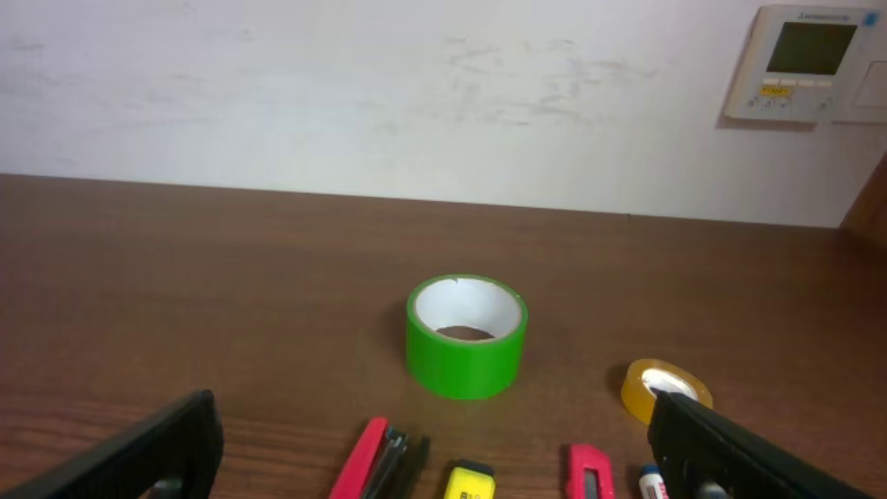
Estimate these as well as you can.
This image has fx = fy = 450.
Filling the blank in 'the yellow tape roll at 654,373 is to the ___ of the green tape roll at 463,368', which word makes it true, left or right?
Right.
To grab the yellow tape roll at 654,373, should the gripper move toward the left or right side of the image?
Right.
